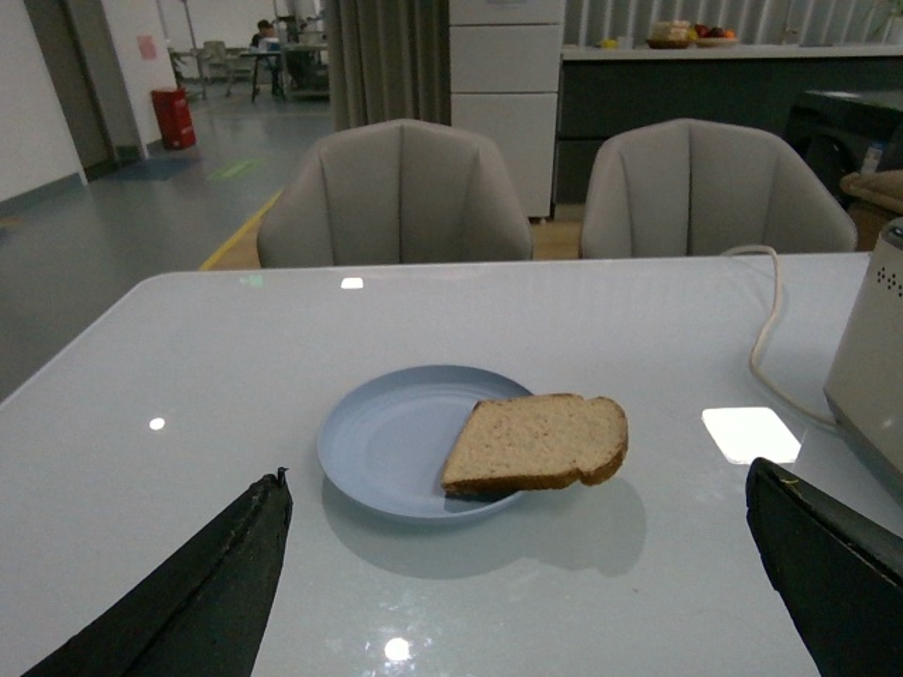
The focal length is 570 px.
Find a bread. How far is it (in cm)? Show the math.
Location: (541, 440)
Edge pixels: (453, 448), (627, 436)
Apparent size = sqrt((627 - 453)**2 + (448 - 436)**2) = 174 px
Real size ~ 13.5 cm
Depth = focal length * real size / apparent size = 570 * 13.5 / 174 = 44.2 cm
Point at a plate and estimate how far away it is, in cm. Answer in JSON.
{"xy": [387, 437], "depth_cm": 49.9}
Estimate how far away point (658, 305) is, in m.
0.731
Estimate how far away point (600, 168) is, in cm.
99.7
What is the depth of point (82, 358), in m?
0.652
